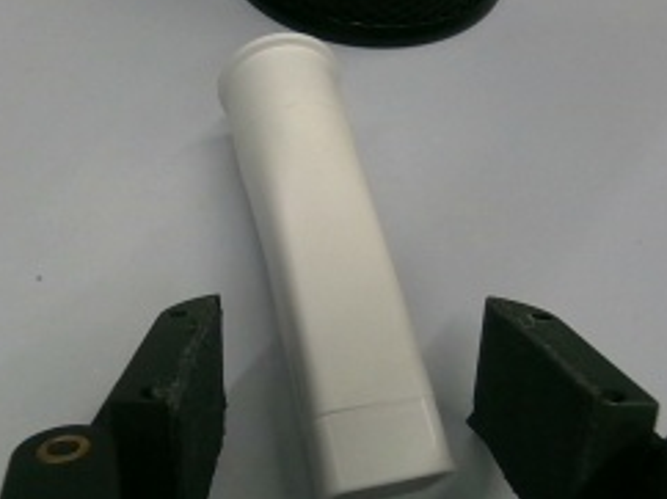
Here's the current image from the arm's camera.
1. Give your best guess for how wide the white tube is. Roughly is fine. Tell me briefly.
I'd say 2 cm.
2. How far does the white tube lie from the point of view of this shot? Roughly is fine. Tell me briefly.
It's about 9 cm away.
